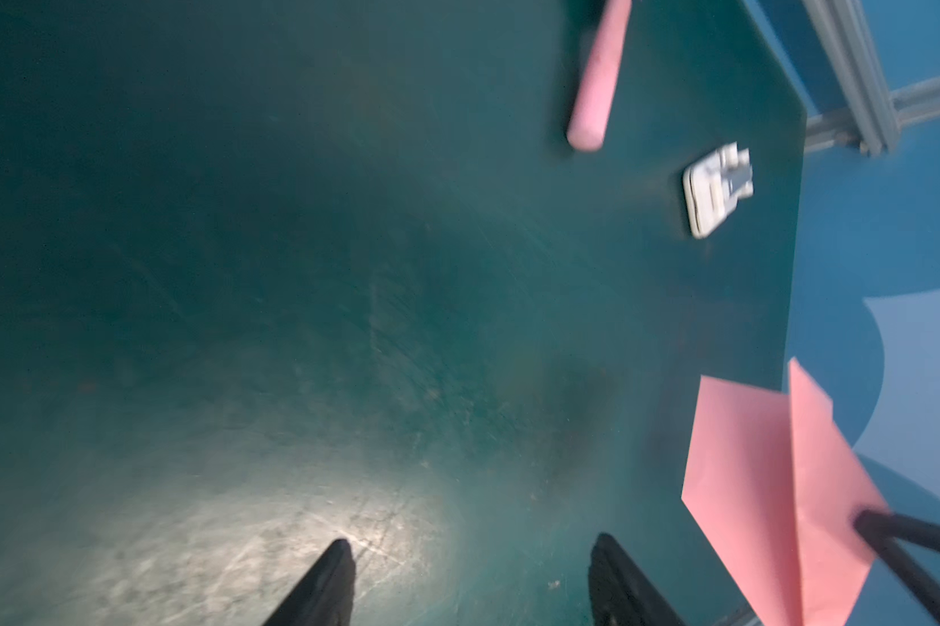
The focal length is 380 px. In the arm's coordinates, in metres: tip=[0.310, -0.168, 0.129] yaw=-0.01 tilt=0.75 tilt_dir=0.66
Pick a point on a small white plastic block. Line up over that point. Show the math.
Small white plastic block: at (715, 192)
Where the gripper would land: (325, 419)
Gap right in the image ≈ 0.366 m
Gap up in the image ≈ 0.157 m
Image right, in the arm's axes = (cos(yaw), sin(yaw)) = (cos(-0.01), sin(-0.01)) = (1.000, -0.010)
Image up, in the arm's axes = (-sin(yaw), cos(yaw)) = (0.010, 1.000)
Move = gap right · image right + gap up · image up = 0.366 · (1.000, -0.010) + 0.157 · (0.010, 1.000) = (0.368, 0.153) m
New position = tip + move = (0.310, -0.168) + (0.368, 0.153) = (0.678, -0.015) m
Distance to move = √(0.368² + 0.153²) = 0.399 m
Already lined up (within 0.02 m)? 0.399 ≥ 0.02, so no
